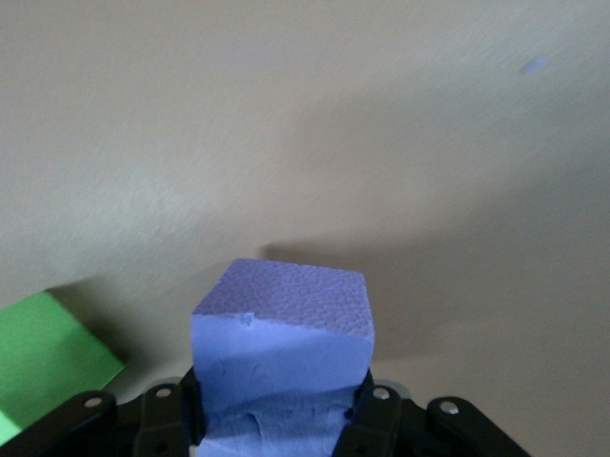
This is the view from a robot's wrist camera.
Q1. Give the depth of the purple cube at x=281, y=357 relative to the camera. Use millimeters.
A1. 112 mm.

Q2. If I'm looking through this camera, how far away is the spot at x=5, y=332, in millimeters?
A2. 167 mm.

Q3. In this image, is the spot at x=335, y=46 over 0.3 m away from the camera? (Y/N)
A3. N.

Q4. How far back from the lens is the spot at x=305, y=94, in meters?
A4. 0.173 m.

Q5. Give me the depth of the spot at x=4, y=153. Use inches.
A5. 7.3 in.

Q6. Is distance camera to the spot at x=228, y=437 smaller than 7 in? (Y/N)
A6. Y.

